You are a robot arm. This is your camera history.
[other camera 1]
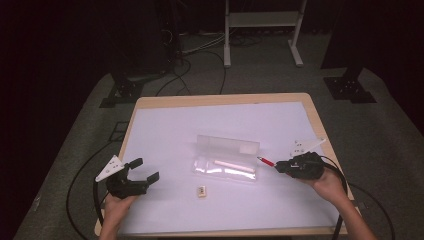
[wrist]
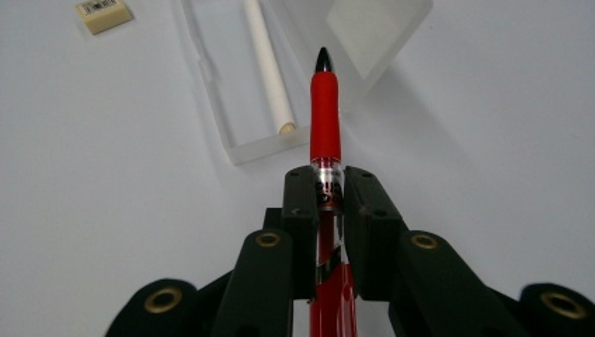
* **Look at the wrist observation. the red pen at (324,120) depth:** 9.6 centimeters
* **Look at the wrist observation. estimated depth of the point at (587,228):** 17.0 centimeters
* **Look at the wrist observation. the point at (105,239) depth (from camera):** 16.4 centimeters
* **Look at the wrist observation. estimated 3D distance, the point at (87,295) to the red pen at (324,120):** 14.9 centimeters
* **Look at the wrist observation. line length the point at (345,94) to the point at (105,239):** 15.9 centimeters
